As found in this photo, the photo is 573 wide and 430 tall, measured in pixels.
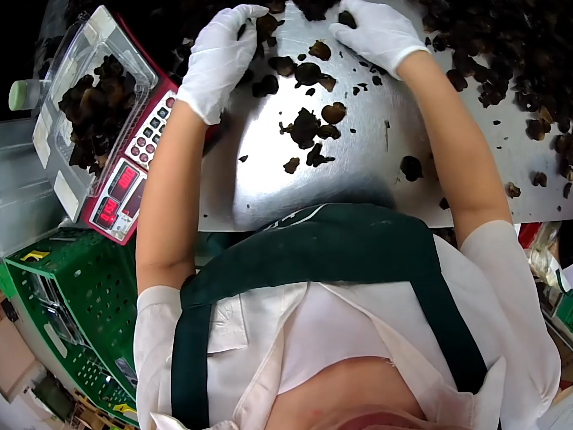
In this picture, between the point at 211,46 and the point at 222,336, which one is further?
the point at 211,46

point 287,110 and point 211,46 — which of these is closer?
point 211,46

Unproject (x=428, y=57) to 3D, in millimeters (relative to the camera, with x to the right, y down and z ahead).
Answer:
(156, -180, 221)

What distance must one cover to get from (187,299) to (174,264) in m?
0.092

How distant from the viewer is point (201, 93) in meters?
0.234

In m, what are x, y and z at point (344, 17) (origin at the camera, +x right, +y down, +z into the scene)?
(0.065, -0.246, 0.248)

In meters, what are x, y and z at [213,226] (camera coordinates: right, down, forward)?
(-0.124, 0.019, 0.426)

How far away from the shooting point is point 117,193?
0.352 metres

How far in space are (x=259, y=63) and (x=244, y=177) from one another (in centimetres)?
17.2

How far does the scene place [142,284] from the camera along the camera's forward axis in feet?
0.890

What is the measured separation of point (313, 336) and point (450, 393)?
0.358 ft

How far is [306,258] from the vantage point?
0.727 feet

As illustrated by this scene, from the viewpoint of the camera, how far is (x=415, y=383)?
0.131 m

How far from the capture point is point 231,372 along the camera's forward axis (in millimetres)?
167

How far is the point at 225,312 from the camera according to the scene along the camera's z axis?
0.678ft

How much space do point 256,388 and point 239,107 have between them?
1.137 ft

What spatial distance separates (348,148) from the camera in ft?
1.156

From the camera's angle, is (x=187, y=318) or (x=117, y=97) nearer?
(x=187, y=318)

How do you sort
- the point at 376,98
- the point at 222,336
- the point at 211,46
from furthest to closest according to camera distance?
the point at 376,98 > the point at 211,46 > the point at 222,336

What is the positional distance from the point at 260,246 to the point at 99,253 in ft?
1.278

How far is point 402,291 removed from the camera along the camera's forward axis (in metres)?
0.192

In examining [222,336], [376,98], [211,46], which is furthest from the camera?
[376,98]

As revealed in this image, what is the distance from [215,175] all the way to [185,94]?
17.5cm
